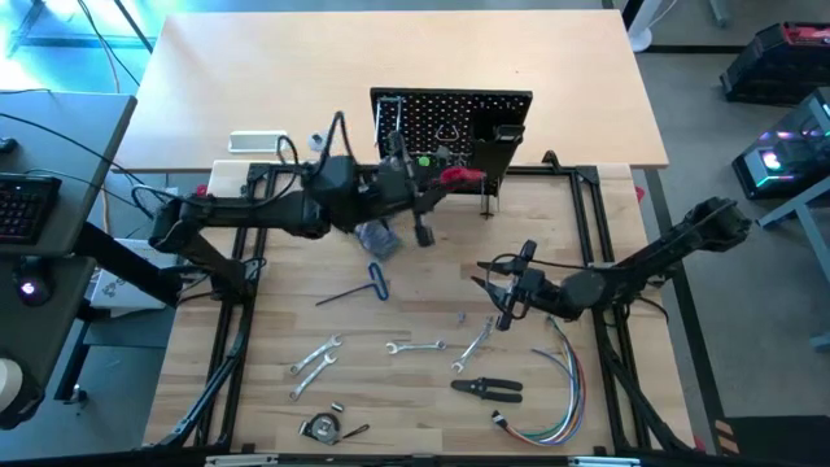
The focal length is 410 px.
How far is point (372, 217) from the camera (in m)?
0.643
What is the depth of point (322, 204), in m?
0.618
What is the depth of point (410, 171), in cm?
63.6
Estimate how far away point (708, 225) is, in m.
0.725
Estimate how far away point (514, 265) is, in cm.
79.4
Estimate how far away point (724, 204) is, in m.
0.707
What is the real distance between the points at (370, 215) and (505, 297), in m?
0.317
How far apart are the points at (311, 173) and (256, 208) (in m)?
0.134
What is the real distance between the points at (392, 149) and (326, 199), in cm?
12.7
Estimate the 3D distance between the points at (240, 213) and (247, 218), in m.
0.013
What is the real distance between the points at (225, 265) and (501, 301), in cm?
57.5
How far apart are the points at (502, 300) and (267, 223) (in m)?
0.434
